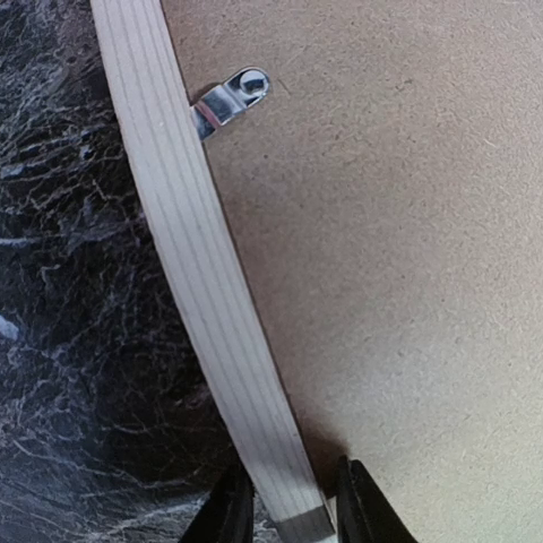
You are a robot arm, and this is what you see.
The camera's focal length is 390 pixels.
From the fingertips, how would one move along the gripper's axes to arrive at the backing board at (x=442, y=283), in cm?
right 4.0 cm, up 4.4 cm, forward 2.7 cm
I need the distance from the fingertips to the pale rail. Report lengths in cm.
~6.1 cm
